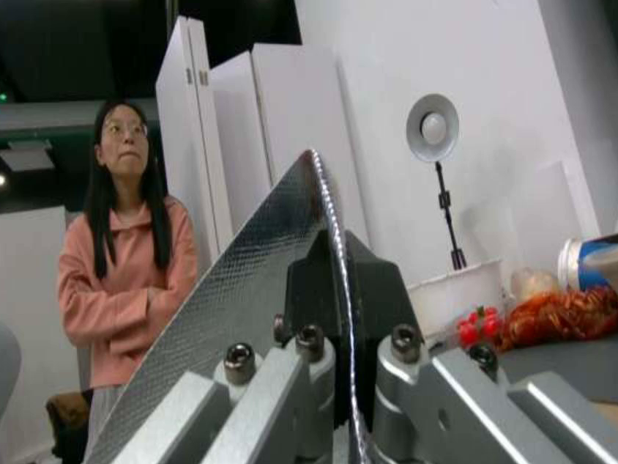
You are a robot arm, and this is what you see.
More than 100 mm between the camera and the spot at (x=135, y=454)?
Nope.
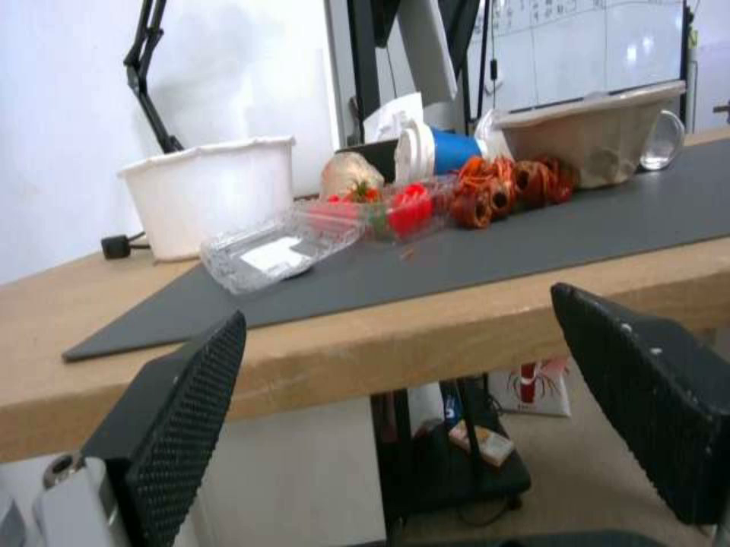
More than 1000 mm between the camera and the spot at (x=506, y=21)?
Yep.
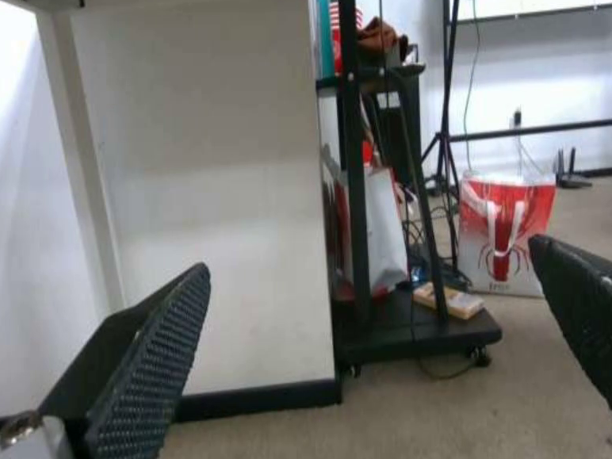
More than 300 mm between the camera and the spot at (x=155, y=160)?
Yep.
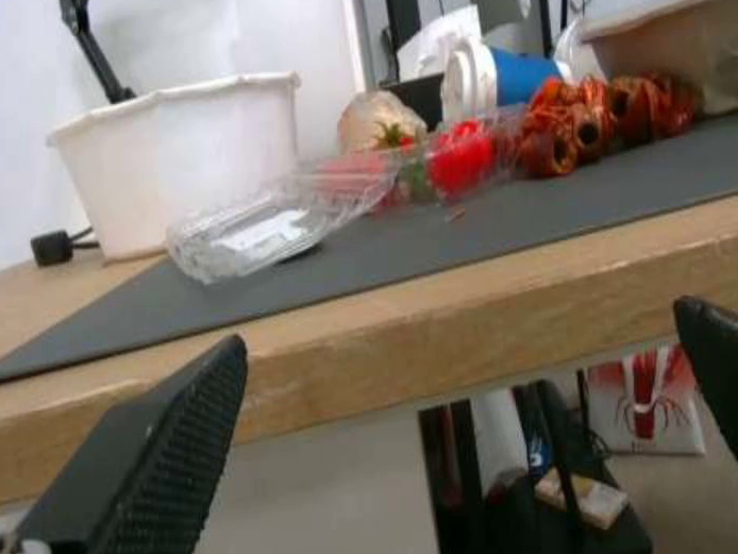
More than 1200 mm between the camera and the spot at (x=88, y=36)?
Nope.
